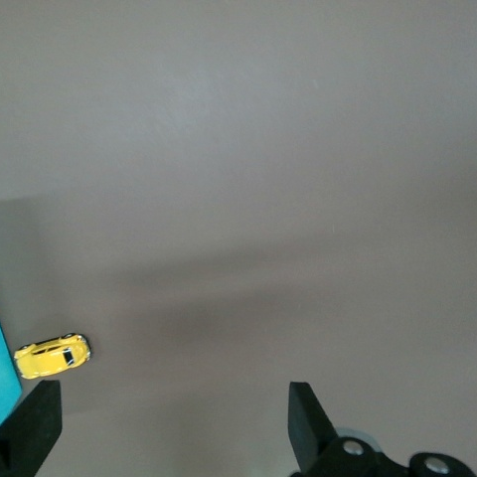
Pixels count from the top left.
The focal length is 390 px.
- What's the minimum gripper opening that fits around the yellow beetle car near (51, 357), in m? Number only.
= 0.047
